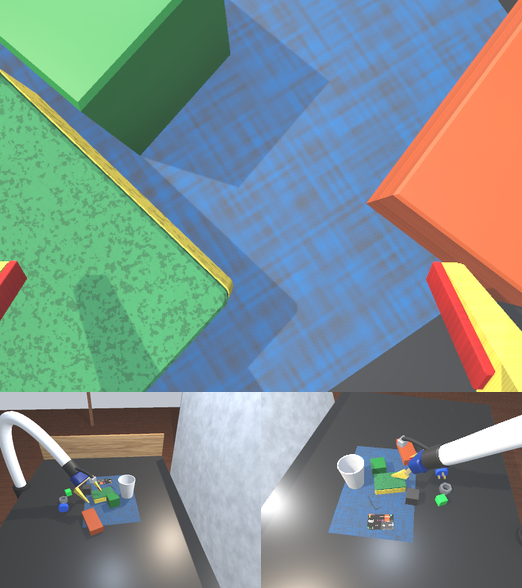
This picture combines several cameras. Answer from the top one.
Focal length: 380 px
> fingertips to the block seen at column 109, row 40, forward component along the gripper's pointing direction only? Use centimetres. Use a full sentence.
Looking down the gripper's axis, the fingertips are behind the block seen at column 109, row 40 by 3.9 cm.
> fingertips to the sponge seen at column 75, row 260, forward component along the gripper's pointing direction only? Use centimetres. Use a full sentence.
Looking down the gripper's axis, the fingertips are behind the sponge seen at column 75, row 260 by 1.4 cm.
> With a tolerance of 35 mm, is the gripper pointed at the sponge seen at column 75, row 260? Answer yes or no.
no
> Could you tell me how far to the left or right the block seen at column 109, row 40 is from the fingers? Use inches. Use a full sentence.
The left/right displacement of the block seen at column 109, row 40 relative to the tool tip is 1.2 in to the left.
